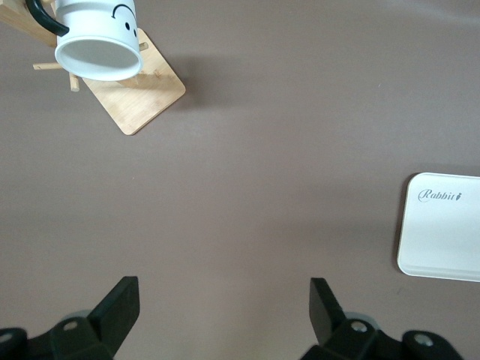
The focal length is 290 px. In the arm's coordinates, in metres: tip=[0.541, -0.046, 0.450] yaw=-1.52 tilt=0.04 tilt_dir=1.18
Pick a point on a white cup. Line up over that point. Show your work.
White cup: at (95, 30)
Where the gripper would land: (245, 197)
Gap right in the picture ≈ -0.140 m
Gap up in the picture ≈ 0.212 m
Picture right, in the arm's axes = (cos(yaw), sin(yaw)) = (cos(-1.52), sin(-1.52)) = (0.051, -0.999)
Picture up, in the arm's axes = (-sin(yaw), cos(yaw)) = (0.999, 0.051)
Move = gap right × picture right + gap up × picture up = -0.140 × (0.051, -0.999) + 0.212 × (0.999, 0.051) = (0.205, 0.151) m
New position = tip + move = (0.541, -0.046) + (0.205, 0.151) = (0.746, 0.105) m
Length of the move = √(0.205² + 0.151²) = 0.255 m
Already lined up (within 0.02 m)? 0.255 ≥ 0.02, so no
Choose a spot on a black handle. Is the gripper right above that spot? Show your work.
Black handle: at (40, 15)
Where the gripper would land: (245, 197)
Gap right in the picture ≈ -0.180 m
Gap up in the picture ≈ 0.217 m
Picture right, in the arm's axes = (cos(yaw), sin(yaw)) = (cos(-1.52), sin(-1.52)) = (0.051, -0.999)
Picture up, in the arm's axes = (-sin(yaw), cos(yaw)) = (0.999, 0.051)
Move = gap right × picture right + gap up × picture up = -0.180 × (0.051, -0.999) + 0.217 × (0.999, 0.051) = (0.208, 0.191) m
New position = tip + move = (0.541, -0.046) + (0.208, 0.191) = (0.749, 0.145) m
Length of the move = √(0.208² + 0.191²) = 0.282 m
Lined up (within 0.02 m)? 0.282 ≥ 0.02, so no
